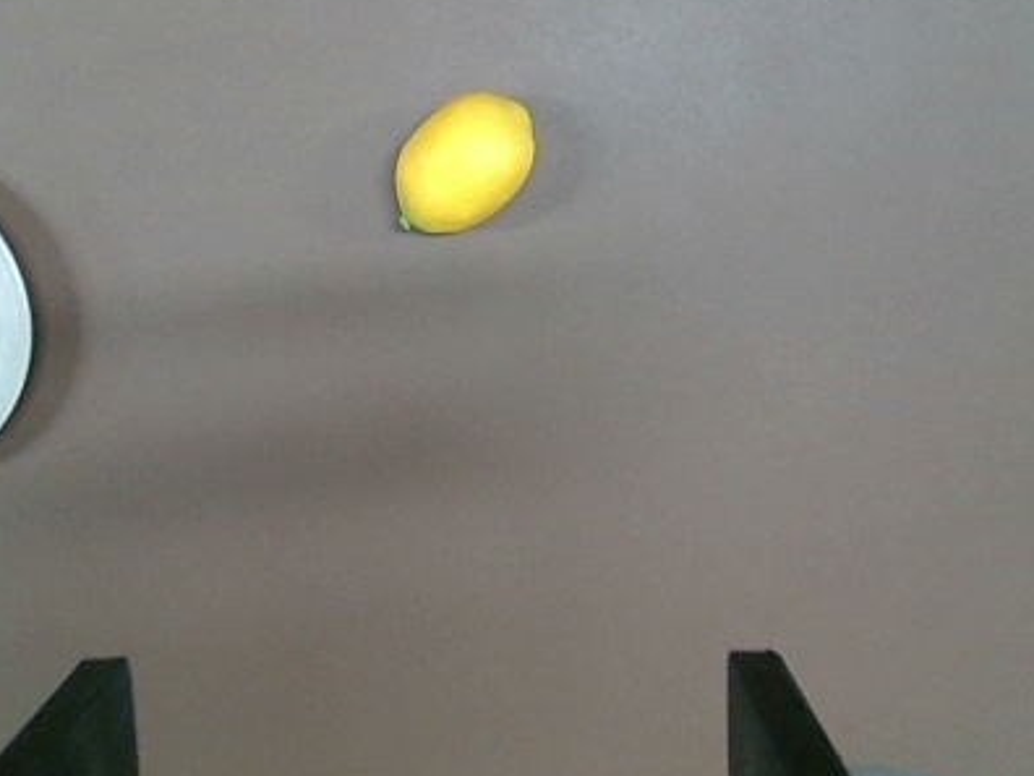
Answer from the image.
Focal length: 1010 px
> Determine the physical width of the lemon. Tell me briefly.
The physical width of the lemon comes out to 0.07 m.
> Please tell me the depth of the lemon as seen from the camera. Tell me briefly.
The range from the camera to the lemon is 0.53 m.
